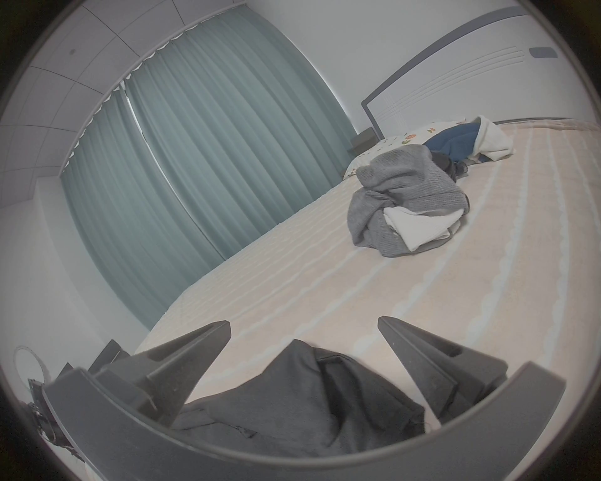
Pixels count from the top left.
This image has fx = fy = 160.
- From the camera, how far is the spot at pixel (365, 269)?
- Close to 24.4 centimeters.
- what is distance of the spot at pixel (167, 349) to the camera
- 4.7 centimeters from the camera.
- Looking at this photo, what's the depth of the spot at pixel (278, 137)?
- It's roughly 123.4 centimeters from the lens.
